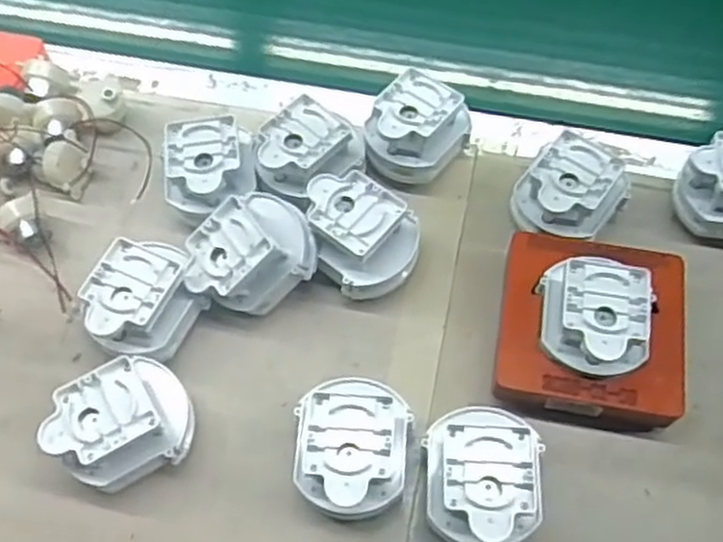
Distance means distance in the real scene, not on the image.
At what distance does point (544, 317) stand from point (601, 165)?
10.0 centimetres

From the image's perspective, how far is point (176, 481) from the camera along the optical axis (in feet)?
1.338

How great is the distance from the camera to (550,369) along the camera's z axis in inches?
15.88

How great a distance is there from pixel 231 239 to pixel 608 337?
0.690ft

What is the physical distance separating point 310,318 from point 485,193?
14.1 centimetres

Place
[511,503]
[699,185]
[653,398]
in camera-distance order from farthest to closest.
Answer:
1. [699,185]
2. [653,398]
3. [511,503]

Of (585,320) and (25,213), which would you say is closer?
(585,320)

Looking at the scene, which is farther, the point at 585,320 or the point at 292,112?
the point at 292,112

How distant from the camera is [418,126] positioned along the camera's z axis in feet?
1.488

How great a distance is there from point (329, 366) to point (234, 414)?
61mm

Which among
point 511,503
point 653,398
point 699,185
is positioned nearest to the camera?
point 511,503

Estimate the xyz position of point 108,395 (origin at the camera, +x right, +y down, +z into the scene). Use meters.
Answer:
(-0.131, 0.064, 0.384)

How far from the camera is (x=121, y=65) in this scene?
1.796ft

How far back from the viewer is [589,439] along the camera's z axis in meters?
0.405

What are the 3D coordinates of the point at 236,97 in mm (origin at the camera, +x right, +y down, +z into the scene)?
(-89, -124, 531)

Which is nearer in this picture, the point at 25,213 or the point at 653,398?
the point at 653,398

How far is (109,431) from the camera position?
0.377 metres

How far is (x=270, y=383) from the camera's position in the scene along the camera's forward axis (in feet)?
1.433

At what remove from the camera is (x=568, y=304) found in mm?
390

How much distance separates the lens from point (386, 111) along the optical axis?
0.463m

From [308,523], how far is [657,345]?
21.2 cm

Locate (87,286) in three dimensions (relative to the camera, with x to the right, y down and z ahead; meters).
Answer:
(-0.152, 0.009, 0.412)

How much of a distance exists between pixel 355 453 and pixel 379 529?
0.180 ft
